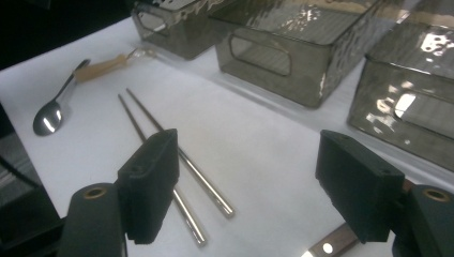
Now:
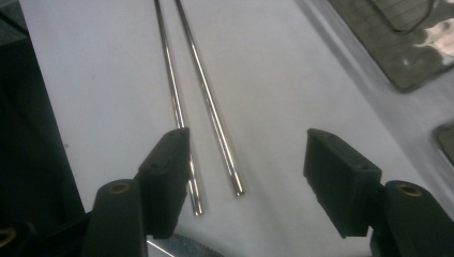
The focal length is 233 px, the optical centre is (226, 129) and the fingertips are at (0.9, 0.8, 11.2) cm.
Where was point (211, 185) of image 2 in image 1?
[206, 218]
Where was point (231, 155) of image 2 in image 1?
[214, 189]
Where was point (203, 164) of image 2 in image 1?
[195, 205]
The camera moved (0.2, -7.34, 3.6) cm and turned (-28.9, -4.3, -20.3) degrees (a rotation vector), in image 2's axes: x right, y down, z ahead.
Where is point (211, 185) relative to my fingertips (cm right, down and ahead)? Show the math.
Same point in image 1: (206, 218)
Lens distortion: small
Without the rotation = (206, 218) rotated by (28.9, 4.3, 20.3) degrees = (216, 90)
Shift in y = 90 - 185 = -95 px
Pixels from centre = 90 - 129 = -39 px
Depth = (focal length · move down - pixels from centre · move ahead) / shift = (233 · (-7.34) - (-39) · 3.6) / (-95) = (-1710.22 - (-140.4)) / (-95) = -1569.82 / (-95) = 16.5 cm
Right of the camera = (x - centre x) · depth / focal length = (211 - 226) · 16.5 / 233 = -1.1 cm
Down from the camera = (y - centre y) · depth / focal length = (185 - 129) · 16.5 / 233 = 4.0 cm
Offset = (right, down, depth) - fingertips = (-1.1, 4.0, 16.5) - (0.9, 0.8, 11.2) = (-2.0, 3.2, 5.3) cm
Is that point where the fingertips would close? no
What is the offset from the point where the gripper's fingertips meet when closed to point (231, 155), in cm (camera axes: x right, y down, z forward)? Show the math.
Same point in image 1: (214, 189)
Lens distortion: small
Without the rotation = (214, 189) rotated by (28.9, 4.3, 20.3) degrees = (232, 67)
Shift in y = 67 - 155 = -88 px
Pixels from centre = 67 - 129 = -62 px
Depth = (focal length · move down - pixels from centre · move ahead) / shift = (233 · (-7.34) - (-62) · 3.6) / (-88) = (-1710.22 - (-223.2)) / (-88) = -1487.02 / (-88) = 16.9 cm
Right of the camera = (x - centre x) · depth / focal length = (231 - 226) · 16.9 / 233 = 0.4 cm
Down from the camera = (y - centre y) · depth / focal length = (155 - 129) · 16.9 / 233 = 1.9 cm
Offset = (right, down, depth) - fingertips = (0.4, 1.9, 16.9) - (0.9, 0.8, 11.2) = (-0.5, 1.1, 5.7) cm
Is that point where the fingertips would close? no
